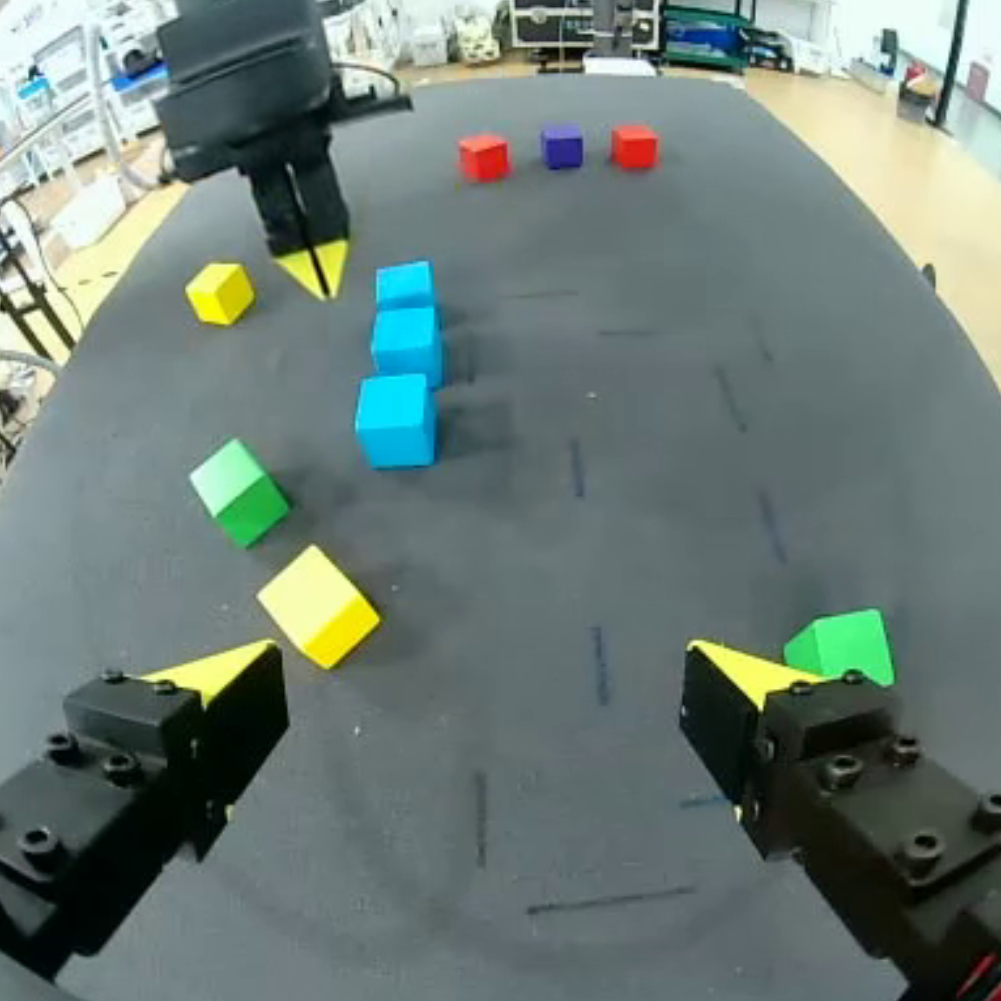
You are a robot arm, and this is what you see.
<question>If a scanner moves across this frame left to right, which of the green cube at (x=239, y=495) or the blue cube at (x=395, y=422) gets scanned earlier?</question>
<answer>The green cube</answer>
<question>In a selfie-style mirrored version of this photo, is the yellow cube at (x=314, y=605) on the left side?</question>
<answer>No</answer>
